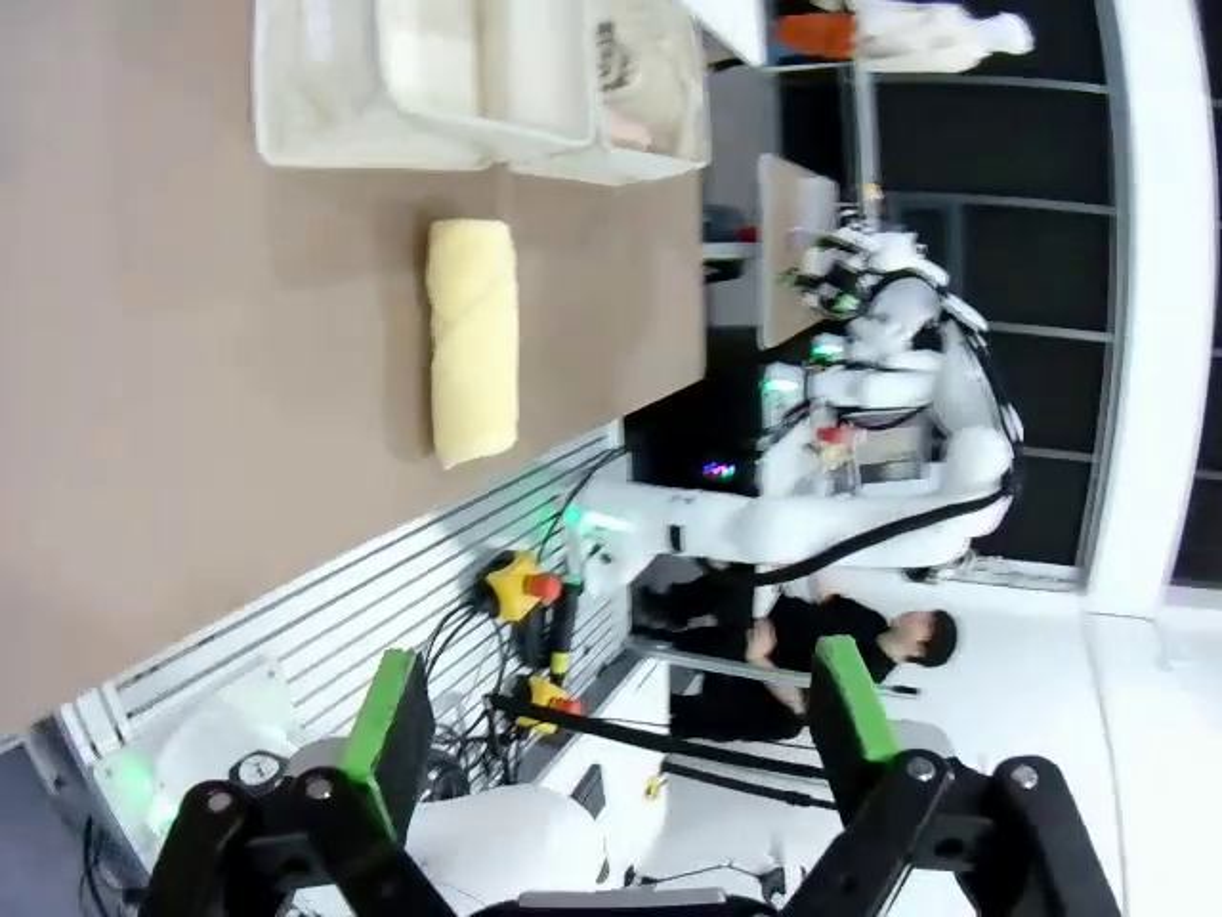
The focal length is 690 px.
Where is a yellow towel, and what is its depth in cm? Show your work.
Location: (470, 342)
Edges: (469, 220), (478, 458)
Span in the image = √((478 − 469)² + (458 − 220)²) = 238 px
True span ≈ 21.0 cm
Depth = focal length × true span ÷ span in the image = 690 × 21.0 ÷ 238 = 60.9 cm
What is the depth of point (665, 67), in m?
0.825
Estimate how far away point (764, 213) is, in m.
1.959
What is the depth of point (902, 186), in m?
3.960
